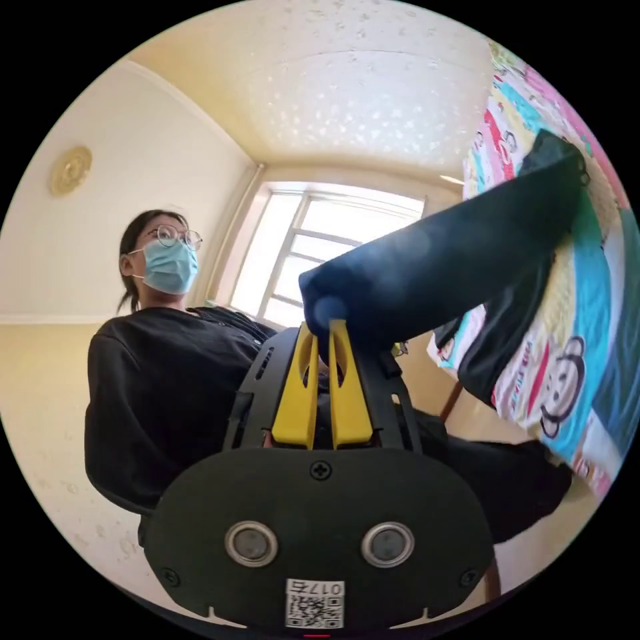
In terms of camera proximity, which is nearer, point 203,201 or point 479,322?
point 479,322

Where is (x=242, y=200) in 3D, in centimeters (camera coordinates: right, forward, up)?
(-104.9, 214.1, 177.2)

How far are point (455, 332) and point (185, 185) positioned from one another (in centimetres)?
293.3

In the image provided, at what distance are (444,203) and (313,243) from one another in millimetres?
1556

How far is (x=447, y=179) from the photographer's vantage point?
1.26 m

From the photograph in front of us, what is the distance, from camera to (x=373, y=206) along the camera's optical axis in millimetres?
1891

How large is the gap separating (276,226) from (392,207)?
5.028 feet

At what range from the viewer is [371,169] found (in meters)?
1.65

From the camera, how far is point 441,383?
1552 mm

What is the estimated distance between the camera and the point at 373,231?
6.278ft

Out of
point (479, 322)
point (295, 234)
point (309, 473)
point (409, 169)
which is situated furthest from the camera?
point (295, 234)

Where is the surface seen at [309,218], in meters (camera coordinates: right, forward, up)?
(-0.098, 2.188, 1.410)

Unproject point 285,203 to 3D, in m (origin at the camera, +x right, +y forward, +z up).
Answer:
(-0.459, 2.297, 1.763)

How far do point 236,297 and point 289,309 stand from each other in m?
0.90

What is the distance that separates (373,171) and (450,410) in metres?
2.74

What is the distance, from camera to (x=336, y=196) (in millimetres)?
2011

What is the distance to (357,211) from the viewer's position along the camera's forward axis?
6.508ft

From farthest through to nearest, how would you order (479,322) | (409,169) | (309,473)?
(409,169), (479,322), (309,473)

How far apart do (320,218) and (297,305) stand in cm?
115.9

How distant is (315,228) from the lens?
2159mm

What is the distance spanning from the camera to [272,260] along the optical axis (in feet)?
7.68

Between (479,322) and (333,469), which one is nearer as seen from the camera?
(333,469)

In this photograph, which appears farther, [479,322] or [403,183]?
[403,183]
